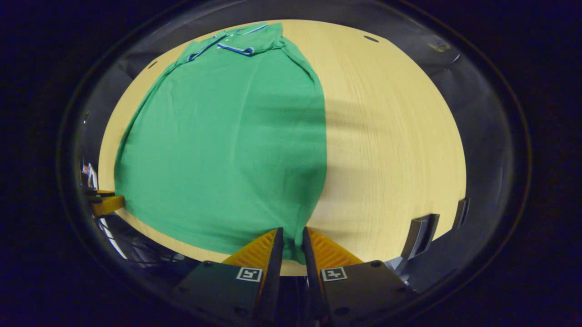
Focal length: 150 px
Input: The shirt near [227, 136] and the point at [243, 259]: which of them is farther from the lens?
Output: shirt near [227, 136]
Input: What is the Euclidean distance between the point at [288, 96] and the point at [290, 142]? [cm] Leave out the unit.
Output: 6.7
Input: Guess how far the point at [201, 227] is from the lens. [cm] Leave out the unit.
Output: 13.4
